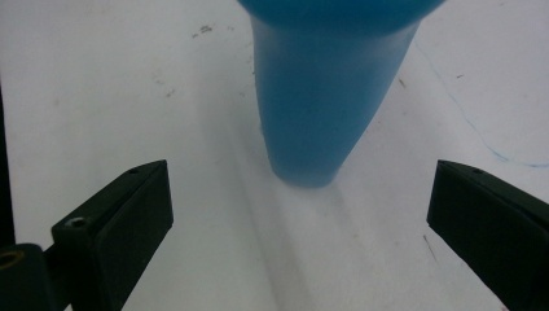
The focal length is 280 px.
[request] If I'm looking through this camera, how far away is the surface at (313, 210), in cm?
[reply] Close to 17.3 cm.
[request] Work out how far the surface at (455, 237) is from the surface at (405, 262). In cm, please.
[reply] They're about 8.5 cm apart.
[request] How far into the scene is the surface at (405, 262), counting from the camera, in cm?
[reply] Depth: 16.1 cm.
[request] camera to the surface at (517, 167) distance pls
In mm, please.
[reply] That's 171 mm.
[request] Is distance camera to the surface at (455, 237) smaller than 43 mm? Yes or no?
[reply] No
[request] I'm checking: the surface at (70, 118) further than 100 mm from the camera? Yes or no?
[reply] Yes
